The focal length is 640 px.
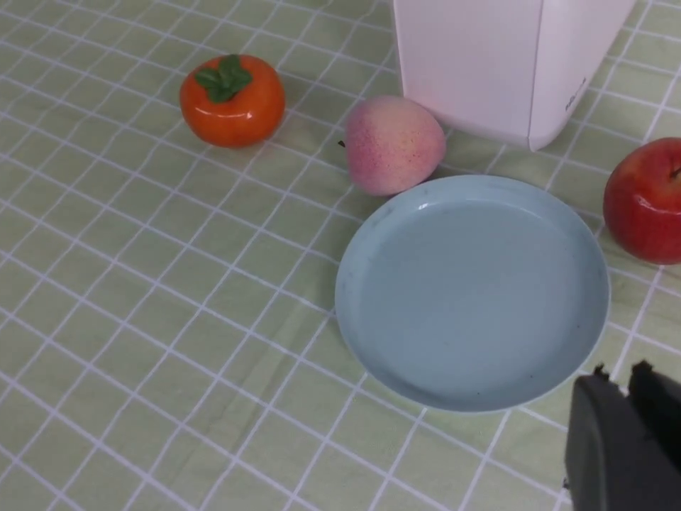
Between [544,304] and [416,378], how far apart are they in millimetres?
103

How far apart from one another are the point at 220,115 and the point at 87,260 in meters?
0.168

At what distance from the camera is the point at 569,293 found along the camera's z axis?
438mm

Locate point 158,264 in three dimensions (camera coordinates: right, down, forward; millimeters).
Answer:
(-150, 7, 540)

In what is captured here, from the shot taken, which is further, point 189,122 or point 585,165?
point 189,122

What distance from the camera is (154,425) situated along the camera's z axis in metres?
0.462

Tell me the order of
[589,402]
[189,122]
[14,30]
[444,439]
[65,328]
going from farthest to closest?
[14,30] > [189,122] > [65,328] > [444,439] > [589,402]

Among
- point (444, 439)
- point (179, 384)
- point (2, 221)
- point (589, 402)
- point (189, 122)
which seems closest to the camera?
point (589, 402)

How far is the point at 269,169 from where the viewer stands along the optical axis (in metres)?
0.568

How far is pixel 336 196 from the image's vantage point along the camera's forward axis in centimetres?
53.5

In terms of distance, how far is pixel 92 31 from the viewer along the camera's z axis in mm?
741

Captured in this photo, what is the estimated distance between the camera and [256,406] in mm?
451

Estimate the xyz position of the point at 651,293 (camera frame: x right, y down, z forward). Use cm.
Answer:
(21.0, 2.6, 42.8)

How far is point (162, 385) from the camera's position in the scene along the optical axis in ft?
1.568

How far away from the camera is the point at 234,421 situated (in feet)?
1.472

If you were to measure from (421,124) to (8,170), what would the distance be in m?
0.420

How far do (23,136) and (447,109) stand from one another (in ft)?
1.439

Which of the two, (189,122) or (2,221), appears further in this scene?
(2,221)

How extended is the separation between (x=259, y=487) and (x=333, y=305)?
0.137 metres

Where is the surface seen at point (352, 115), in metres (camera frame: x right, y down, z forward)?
(0.009, -0.106, 0.487)

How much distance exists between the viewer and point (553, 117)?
1.503ft

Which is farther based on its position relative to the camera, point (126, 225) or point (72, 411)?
point (126, 225)

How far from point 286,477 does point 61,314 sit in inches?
9.61
